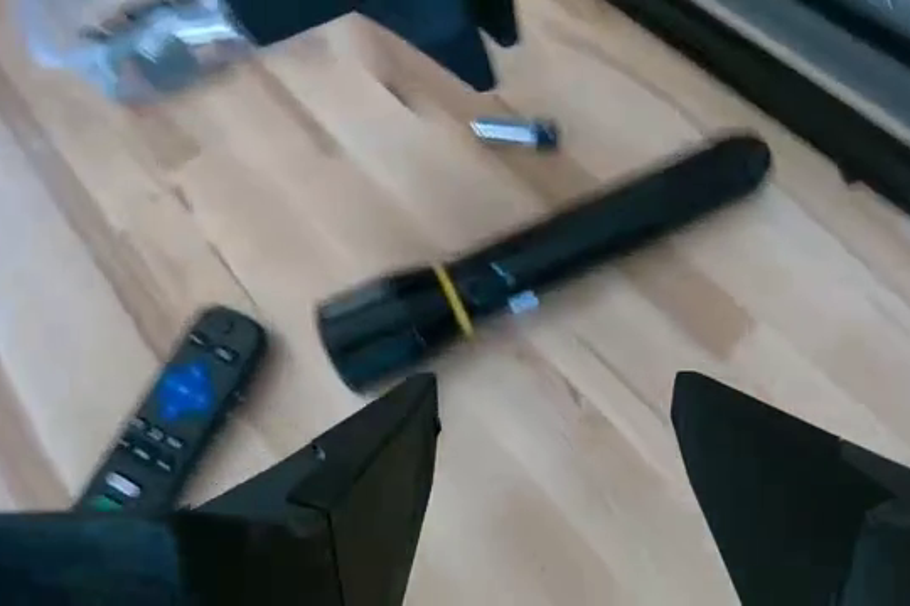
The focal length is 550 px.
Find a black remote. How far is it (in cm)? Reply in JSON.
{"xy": [208, 371], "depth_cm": 26.2}
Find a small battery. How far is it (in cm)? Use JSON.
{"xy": [531, 133], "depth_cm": 31.0}
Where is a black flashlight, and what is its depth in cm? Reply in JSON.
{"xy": [391, 320], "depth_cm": 23.8}
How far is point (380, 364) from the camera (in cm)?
24.0
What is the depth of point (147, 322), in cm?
29.7
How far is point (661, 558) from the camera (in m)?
0.24
